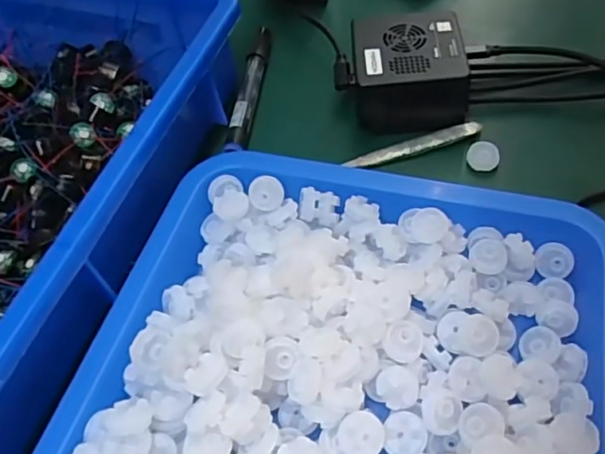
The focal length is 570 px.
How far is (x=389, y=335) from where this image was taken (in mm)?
289

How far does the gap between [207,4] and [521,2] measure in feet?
0.894

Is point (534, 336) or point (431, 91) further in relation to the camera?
point (431, 91)

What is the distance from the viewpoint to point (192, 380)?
28.4 centimetres

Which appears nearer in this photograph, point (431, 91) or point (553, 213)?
point (553, 213)

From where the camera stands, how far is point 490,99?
397mm

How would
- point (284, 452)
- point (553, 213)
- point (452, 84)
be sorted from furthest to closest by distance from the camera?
point (452, 84)
point (553, 213)
point (284, 452)

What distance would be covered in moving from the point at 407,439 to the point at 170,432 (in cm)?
11.5

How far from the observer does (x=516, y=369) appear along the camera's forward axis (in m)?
0.280

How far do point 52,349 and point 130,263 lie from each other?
0.234ft

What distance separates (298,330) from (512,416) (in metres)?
0.110

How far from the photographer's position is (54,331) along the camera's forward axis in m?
0.323

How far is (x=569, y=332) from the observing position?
0.972 feet

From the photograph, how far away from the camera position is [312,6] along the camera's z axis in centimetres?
48.6

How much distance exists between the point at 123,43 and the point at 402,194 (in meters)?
0.257

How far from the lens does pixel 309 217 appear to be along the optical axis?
1.133 feet

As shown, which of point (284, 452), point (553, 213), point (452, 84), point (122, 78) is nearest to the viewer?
point (284, 452)

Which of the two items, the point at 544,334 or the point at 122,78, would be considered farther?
the point at 122,78

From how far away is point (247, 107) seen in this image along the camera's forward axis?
0.409 metres

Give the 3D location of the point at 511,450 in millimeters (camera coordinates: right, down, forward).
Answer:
(92, 97, 246)

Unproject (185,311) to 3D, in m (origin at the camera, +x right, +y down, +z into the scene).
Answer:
(-0.061, 0.044, 0.319)

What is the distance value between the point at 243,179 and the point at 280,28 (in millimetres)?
178

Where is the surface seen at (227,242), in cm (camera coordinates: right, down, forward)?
(-4.4, 0.9, 35.2)
